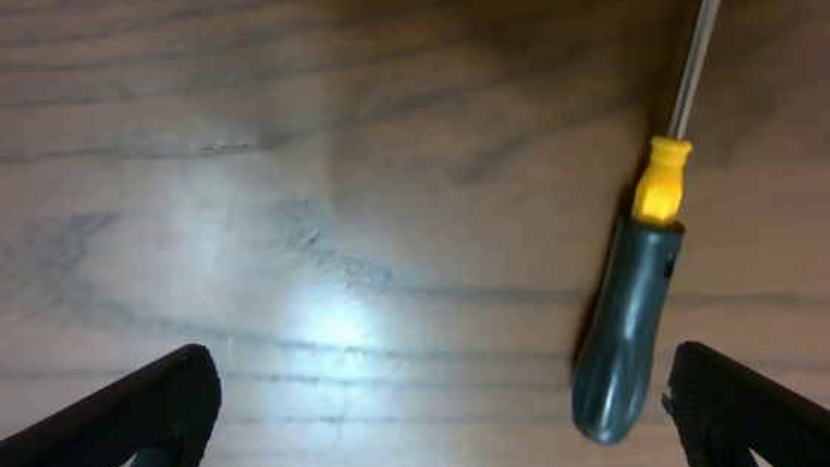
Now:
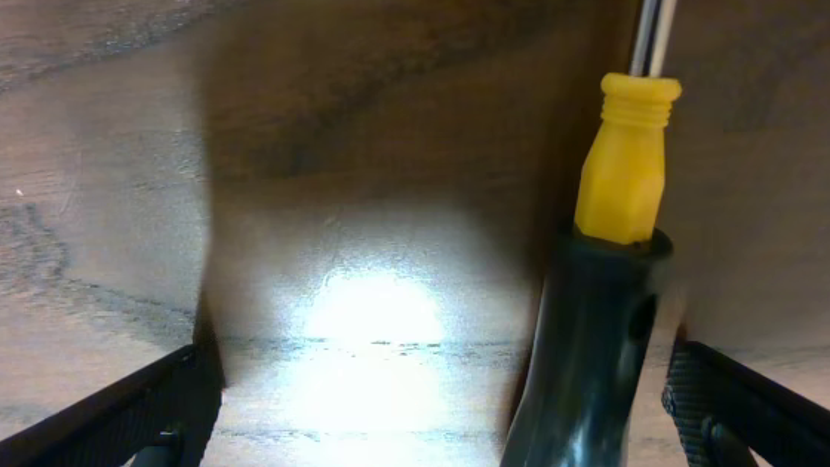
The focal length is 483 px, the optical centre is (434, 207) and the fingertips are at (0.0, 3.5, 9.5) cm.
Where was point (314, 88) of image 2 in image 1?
[493, 136]
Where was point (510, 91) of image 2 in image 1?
[599, 141]
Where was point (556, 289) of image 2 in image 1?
[619, 246]
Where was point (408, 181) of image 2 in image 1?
[540, 189]
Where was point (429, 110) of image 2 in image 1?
[555, 150]
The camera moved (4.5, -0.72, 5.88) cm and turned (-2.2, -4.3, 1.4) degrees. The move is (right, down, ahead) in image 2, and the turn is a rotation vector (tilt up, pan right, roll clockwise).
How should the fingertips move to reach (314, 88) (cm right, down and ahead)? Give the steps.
Same point in image 1: (493, 136)
Lens distortion: small
Corrected for the turn = (493, 136) rotated by (2.2, 4.3, -1.4) degrees = (529, 114)
Parallax in x = 529 - 314 = 215 px
Pixels from centre = 529 - 434 = 95 px
Depth = (focal length · move right - pixels from centre · move ahead) / parallax = (483 · 4.5 - 95 · 5.88) / 215 = (2173.5 - 558.6) / 215 = 1614.9 / 215 = 7.5 cm
Right of the camera = (x - centre x) · depth / focal length = (314 - 434) · 7.5 / 483 = -1.9 cm
Down from the camera = (y - centre y) · depth / focal length = (88 - 207) · 7.5 / 483 = -1.8 cm
Offset = (right, down, depth) - fingertips = (-1.9, -1.8, 7.5) - (0.0, 3.5, 9.5) = (-1.9, -5.3, -2.0) cm
Between the fingers? no
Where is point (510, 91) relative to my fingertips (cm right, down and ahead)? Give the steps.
Same point in image 1: (599, 141)
Lens distortion: small
Corrected for the turn = (599, 141) rotated by (2.2, 4.3, -1.4) degrees = (640, 115)
Parallax in x = 640 - 510 = 130 px
Pixels from centre = 640 - 434 = 206 px
Depth = (focal length · move right - pixels from centre · move ahead) / parallax = (483 · 4.5 - 206 · 5.88) / 130 = (2173.5 - 1211.28) / 130 = 962.22 / 130 = 7.4 cm
Right of the camera = (x - centre x) · depth / focal length = (510 - 434) · 7.4 / 483 = 1.2 cm
Down from the camera = (y - centre y) · depth / focal length = (91 - 207) · 7.4 / 483 = -1.8 cm
Offset = (right, down, depth) - fingertips = (1.2, -1.8, 7.4) - (0.0, 3.5, 9.5) = (1.2, -5.3, -2.1) cm
Between the fingers? no
